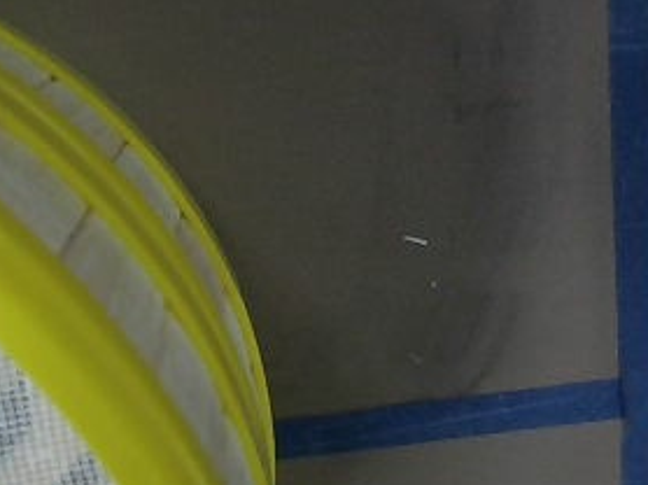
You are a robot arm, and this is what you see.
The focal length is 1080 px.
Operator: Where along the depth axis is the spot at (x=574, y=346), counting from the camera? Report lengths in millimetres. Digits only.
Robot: 241
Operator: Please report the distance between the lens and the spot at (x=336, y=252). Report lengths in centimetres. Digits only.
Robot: 23.2
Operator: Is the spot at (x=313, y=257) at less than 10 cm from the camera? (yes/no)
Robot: no
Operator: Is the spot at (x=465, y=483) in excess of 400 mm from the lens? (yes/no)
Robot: no
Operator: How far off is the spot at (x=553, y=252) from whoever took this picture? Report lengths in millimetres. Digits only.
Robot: 236
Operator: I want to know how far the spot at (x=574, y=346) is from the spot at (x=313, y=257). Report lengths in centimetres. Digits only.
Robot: 6.2
